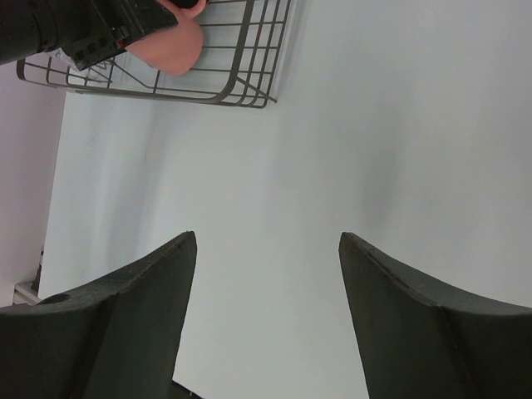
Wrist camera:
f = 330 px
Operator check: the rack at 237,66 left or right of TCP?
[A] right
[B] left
[B]
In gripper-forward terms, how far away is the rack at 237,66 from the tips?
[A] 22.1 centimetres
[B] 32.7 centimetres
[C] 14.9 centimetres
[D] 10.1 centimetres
[A]
